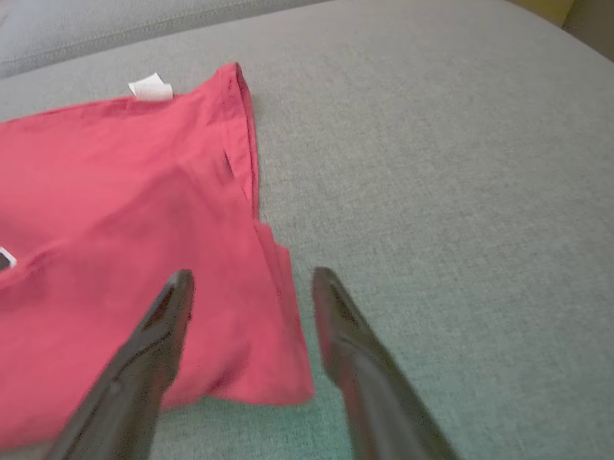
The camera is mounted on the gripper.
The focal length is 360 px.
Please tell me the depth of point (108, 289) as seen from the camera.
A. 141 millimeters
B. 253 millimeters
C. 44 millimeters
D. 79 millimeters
A
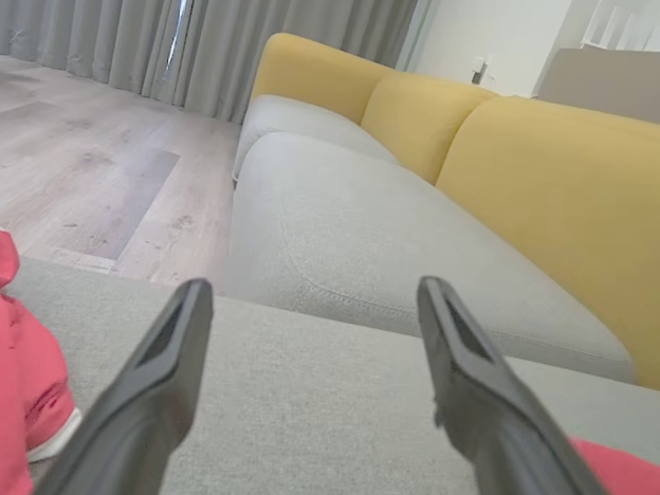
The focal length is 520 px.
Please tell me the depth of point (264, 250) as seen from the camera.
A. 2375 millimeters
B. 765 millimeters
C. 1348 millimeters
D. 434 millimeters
B
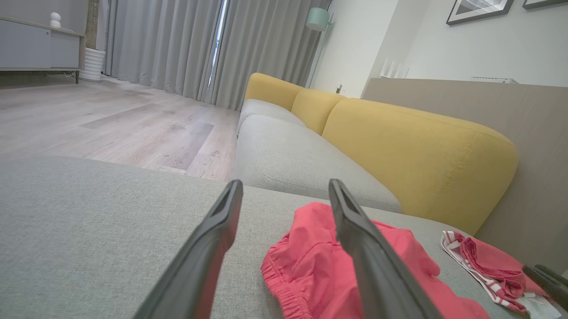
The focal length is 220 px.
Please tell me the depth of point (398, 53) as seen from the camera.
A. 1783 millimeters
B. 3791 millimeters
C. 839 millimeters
A
